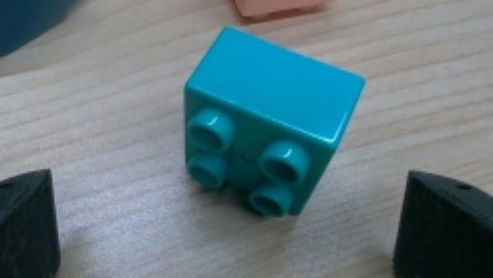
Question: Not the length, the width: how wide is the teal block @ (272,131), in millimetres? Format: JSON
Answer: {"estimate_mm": 31}

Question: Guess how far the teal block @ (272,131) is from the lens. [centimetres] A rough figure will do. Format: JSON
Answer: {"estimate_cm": 8}

